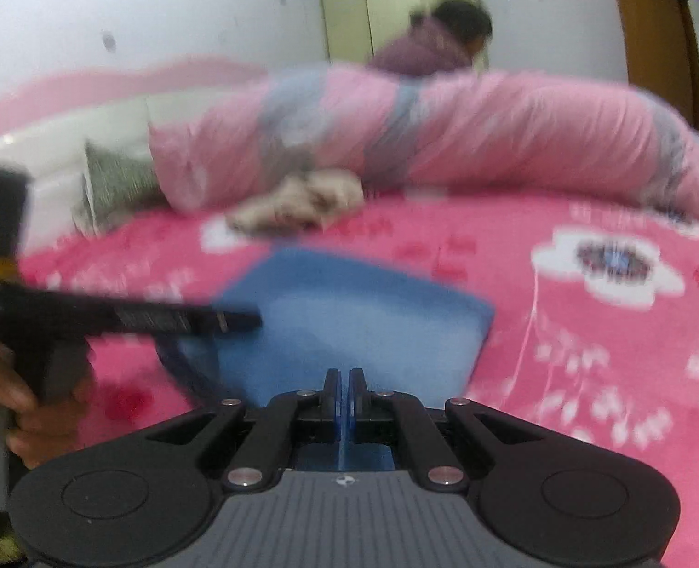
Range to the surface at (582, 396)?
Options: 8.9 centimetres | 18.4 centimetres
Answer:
18.4 centimetres
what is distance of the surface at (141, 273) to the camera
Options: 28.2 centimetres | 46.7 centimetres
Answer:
46.7 centimetres
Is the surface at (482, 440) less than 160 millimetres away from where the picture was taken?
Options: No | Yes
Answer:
Yes
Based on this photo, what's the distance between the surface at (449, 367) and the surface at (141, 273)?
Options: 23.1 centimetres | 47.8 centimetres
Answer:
47.8 centimetres
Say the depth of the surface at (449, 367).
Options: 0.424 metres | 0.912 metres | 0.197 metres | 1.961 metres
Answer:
0.197 metres
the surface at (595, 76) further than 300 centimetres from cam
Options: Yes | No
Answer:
No
